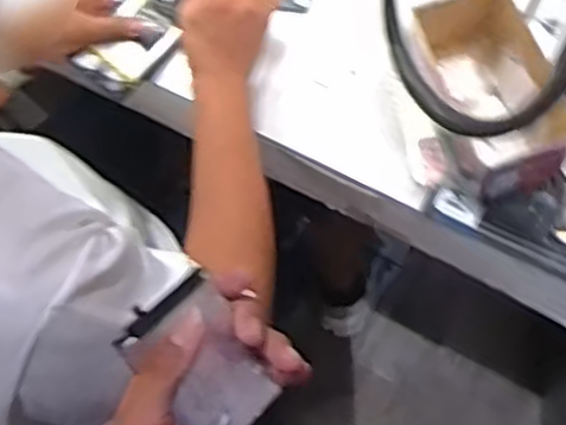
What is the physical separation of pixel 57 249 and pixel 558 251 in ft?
1.499

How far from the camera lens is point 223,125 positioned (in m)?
0.756

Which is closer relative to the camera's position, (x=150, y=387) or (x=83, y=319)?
(x=150, y=387)

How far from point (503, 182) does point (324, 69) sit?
242mm

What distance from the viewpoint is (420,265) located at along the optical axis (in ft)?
4.840

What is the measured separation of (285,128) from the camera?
0.803m

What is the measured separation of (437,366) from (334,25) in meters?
0.836

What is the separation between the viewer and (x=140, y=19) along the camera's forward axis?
844 millimetres

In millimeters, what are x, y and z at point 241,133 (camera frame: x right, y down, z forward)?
(-38, -75, 759)

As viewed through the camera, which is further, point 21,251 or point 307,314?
point 307,314

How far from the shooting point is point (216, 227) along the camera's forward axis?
747 mm

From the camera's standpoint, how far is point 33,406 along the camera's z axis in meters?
0.550

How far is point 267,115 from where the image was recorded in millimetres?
813

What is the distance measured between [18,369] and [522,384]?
3.631ft

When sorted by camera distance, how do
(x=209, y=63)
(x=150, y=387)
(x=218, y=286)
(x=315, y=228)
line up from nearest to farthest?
(x=150, y=387) < (x=218, y=286) < (x=209, y=63) < (x=315, y=228)

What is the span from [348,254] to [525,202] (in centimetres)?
56.3

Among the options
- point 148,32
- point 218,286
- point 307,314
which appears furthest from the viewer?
point 307,314

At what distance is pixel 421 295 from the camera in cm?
148.6

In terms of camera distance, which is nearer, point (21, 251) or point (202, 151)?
point (21, 251)

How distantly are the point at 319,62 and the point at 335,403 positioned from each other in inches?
30.74

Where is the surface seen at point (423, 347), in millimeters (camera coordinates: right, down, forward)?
(270, 258, 1494)

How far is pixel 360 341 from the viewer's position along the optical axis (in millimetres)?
1489

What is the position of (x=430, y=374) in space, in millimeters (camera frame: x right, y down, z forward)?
(282, 309, 1486)
